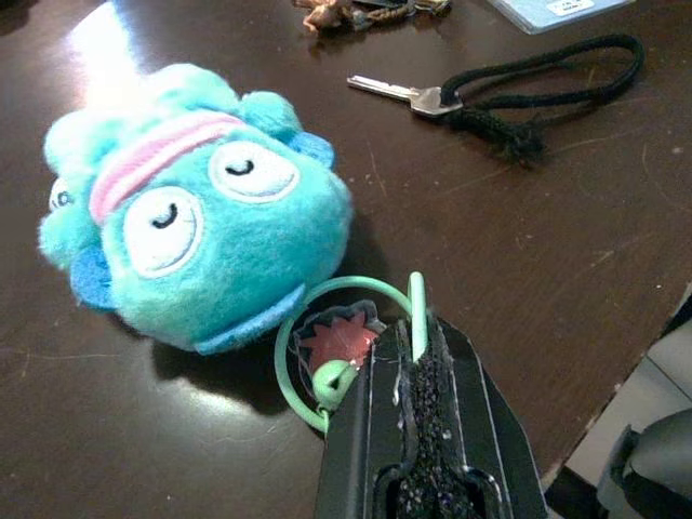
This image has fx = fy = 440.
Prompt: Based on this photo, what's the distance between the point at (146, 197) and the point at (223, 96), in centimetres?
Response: I get 4.3 centimetres.

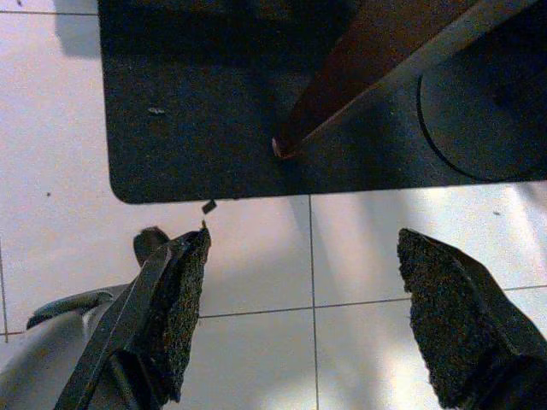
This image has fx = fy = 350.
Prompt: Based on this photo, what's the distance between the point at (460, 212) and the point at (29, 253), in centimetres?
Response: I get 88.1 centimetres.

